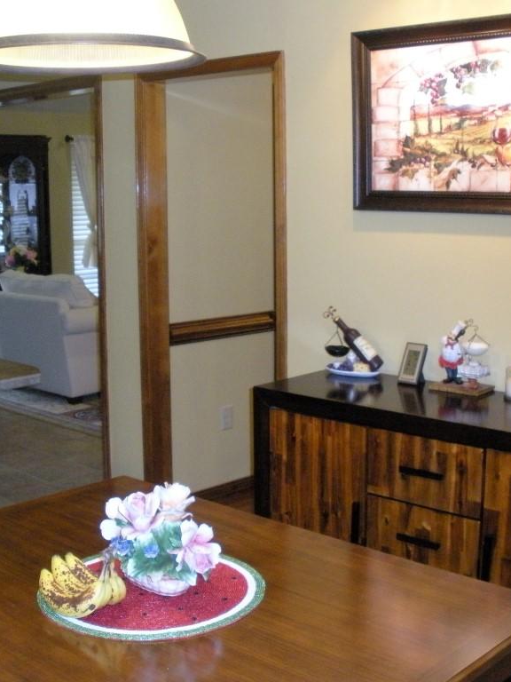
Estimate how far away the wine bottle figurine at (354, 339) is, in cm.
348.6
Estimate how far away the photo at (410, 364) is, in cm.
328.6
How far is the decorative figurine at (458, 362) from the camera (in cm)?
315.7
